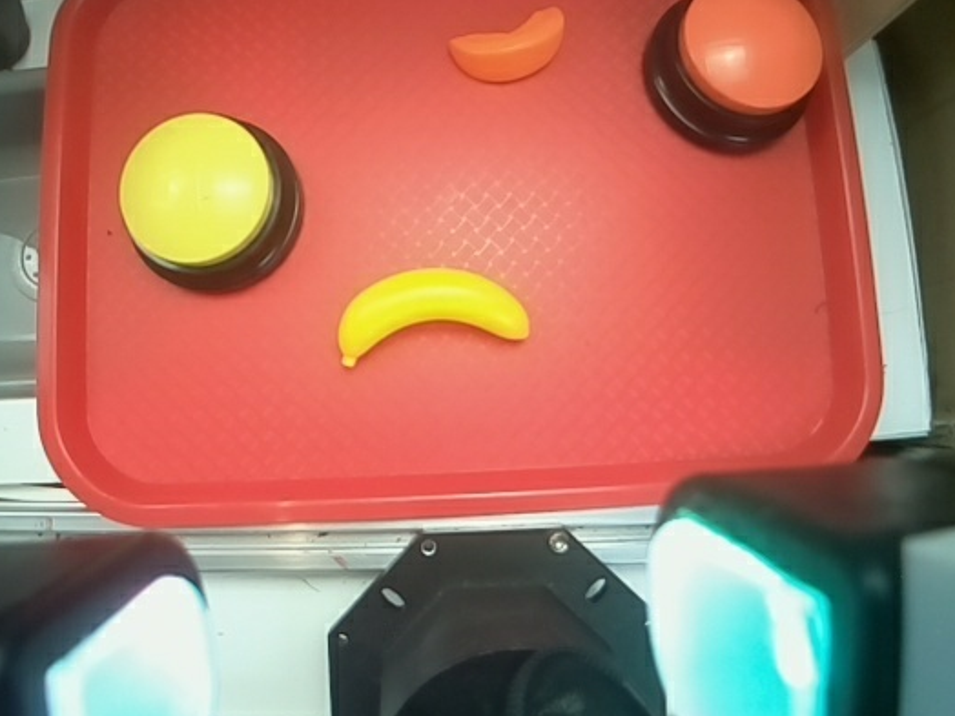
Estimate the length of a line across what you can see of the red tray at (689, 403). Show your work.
Actual size ≈ 41.4 cm
Edges: (41, 234), (862, 201)
Size in the image = sqrt((862 - 41)^2 + (234 - 201)^2) = 822 px
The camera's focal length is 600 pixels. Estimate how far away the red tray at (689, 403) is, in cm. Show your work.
Distance from the camera = focal length * actual size / size in the image = 600 * 41.4 / 822 = 30.2 cm
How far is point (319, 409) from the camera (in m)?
0.298
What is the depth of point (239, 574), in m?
0.290
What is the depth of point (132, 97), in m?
0.308
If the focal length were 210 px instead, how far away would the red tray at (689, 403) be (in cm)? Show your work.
Distance from the camera = focal length * actual size / size in the image = 210 * 41.4 / 822 = 10.6 cm
